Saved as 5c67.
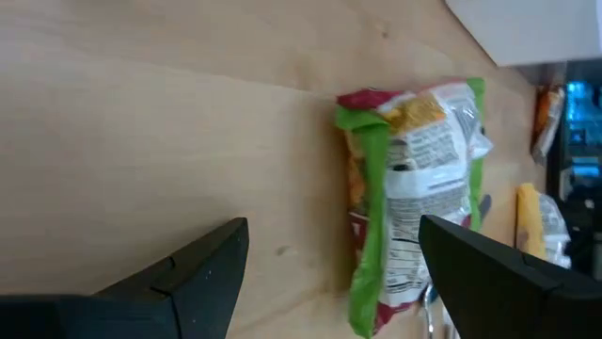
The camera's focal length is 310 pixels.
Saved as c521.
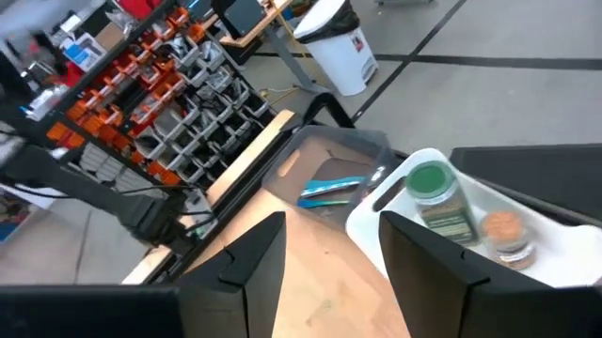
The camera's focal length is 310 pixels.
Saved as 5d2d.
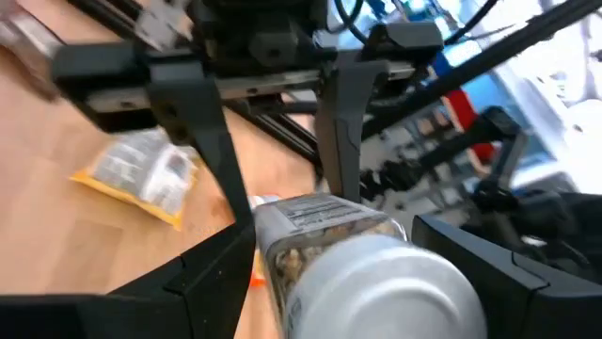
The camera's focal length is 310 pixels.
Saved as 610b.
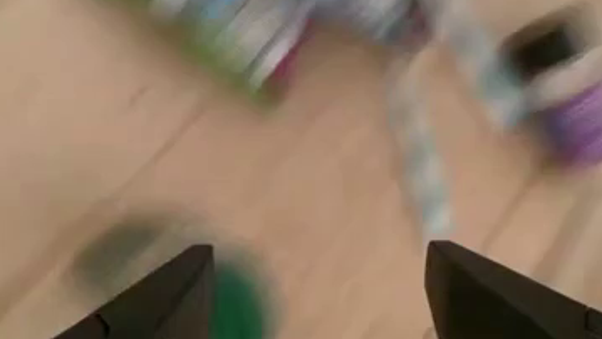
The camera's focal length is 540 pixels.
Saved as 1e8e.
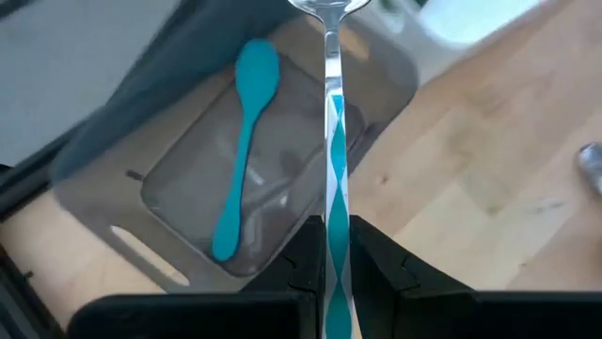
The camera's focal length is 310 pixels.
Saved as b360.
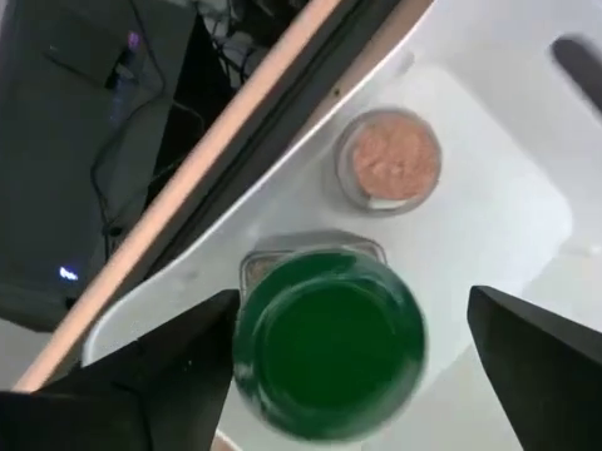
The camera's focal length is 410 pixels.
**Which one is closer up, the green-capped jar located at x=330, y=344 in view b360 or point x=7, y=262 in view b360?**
green-capped jar located at x=330, y=344 in view b360

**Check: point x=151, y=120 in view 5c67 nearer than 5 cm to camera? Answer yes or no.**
no

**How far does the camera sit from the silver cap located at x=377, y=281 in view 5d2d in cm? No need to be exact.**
6

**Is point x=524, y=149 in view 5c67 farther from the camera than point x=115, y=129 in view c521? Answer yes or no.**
no

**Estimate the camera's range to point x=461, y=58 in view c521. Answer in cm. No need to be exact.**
185

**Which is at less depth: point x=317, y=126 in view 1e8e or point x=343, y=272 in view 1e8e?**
point x=343, y=272 in view 1e8e

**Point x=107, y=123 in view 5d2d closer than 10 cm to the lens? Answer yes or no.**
no

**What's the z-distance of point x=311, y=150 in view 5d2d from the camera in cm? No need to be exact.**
73

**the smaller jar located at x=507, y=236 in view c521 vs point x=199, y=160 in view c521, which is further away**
point x=199, y=160 in view c521

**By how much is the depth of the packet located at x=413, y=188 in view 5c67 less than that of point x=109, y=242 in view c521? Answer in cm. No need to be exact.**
294

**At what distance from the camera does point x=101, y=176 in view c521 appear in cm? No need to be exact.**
239

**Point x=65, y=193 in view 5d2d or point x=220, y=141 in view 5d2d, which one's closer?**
point x=220, y=141 in view 5d2d

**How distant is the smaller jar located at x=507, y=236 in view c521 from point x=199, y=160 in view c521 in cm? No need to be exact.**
216

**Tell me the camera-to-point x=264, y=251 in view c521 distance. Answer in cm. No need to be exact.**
7

